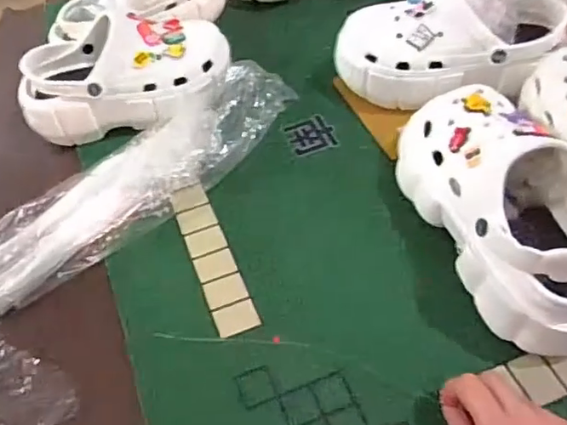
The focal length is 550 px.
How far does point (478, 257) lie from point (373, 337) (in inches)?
4.37

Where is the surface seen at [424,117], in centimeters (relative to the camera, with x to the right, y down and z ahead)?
(14.2, -9.7, 56.8)

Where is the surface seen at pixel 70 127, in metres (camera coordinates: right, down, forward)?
(-0.248, -0.099, 0.620)

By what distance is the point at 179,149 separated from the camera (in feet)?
1.972

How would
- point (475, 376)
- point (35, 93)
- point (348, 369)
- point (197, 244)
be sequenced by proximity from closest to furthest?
point (475, 376), point (348, 369), point (197, 244), point (35, 93)

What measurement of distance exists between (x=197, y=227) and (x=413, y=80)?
0.289m

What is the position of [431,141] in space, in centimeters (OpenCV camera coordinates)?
(14.3, -7.0, 54.6)

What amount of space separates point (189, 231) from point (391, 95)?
277mm

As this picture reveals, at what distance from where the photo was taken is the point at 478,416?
16.00 inches

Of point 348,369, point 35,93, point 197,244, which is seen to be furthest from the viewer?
point 35,93

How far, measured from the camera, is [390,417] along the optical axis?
449 mm

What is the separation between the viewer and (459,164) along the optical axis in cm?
50.8

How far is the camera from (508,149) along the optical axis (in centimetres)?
47.7

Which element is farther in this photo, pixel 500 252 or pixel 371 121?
pixel 371 121

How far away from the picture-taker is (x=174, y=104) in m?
0.621

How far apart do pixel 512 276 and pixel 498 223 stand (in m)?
0.043

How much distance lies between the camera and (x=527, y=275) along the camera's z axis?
1.430 ft

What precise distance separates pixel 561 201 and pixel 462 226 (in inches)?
3.39

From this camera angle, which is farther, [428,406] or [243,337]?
[243,337]

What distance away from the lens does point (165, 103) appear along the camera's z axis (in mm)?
618

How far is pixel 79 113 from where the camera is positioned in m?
0.612

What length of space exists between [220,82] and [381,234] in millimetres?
256
